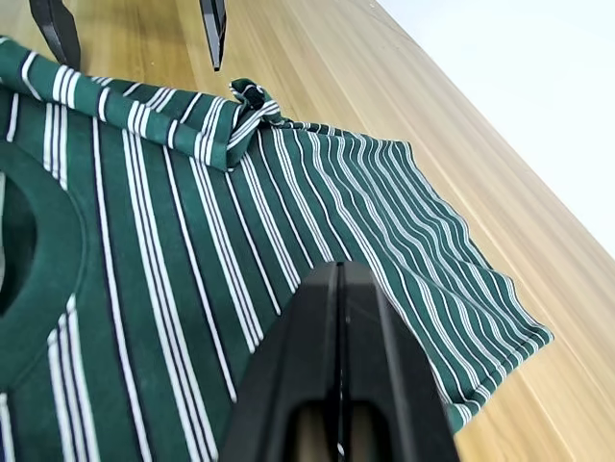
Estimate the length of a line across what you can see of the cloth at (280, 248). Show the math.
Actual span ≈ 38.9 cm
Edge pixels: (34, 248), (477, 248)
Apparent span = 477 - 34 = 443 px
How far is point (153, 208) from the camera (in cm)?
17.0
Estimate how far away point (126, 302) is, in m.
0.138
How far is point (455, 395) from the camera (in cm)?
21.2
